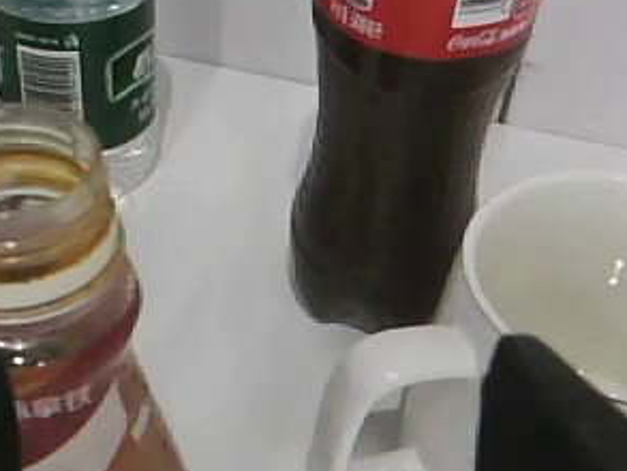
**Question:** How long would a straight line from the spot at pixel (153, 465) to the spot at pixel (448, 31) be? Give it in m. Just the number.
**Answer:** 0.131

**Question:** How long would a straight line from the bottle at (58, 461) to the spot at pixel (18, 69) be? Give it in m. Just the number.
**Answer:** 0.206

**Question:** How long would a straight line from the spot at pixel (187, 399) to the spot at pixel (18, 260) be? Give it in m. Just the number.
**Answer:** 0.163

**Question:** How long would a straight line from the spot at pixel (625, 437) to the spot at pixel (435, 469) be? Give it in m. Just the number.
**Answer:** 0.158

